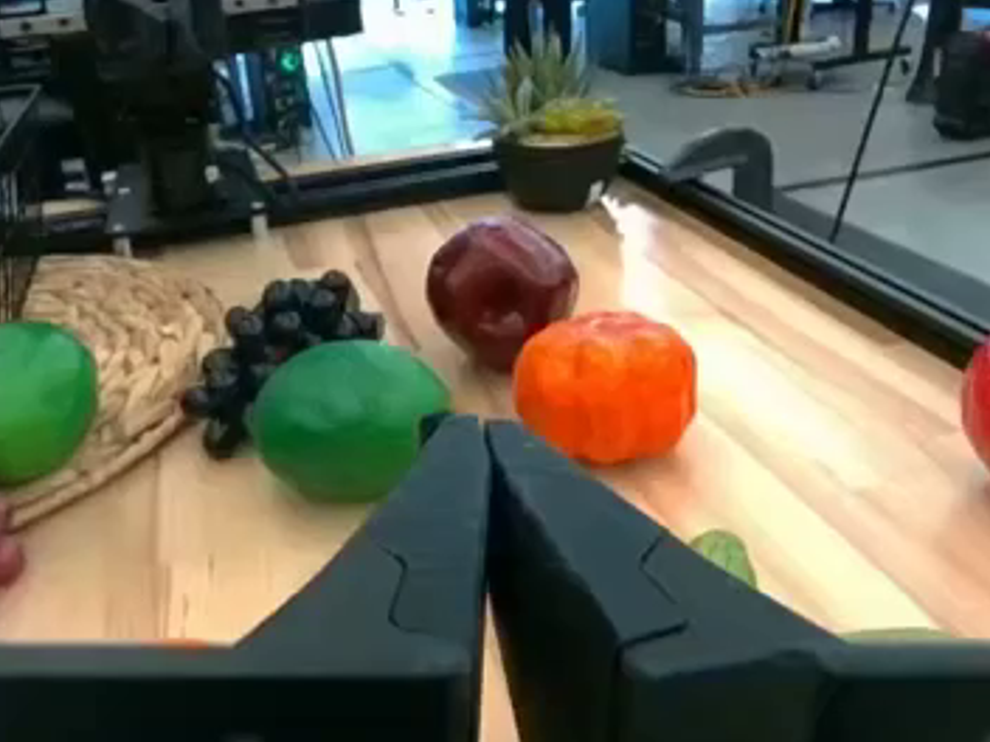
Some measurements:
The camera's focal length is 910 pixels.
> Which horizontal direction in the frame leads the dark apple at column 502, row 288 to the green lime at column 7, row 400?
left
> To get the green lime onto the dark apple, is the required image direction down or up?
up
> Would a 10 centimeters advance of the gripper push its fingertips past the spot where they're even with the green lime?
nope
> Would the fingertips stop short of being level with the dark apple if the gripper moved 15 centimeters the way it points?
yep
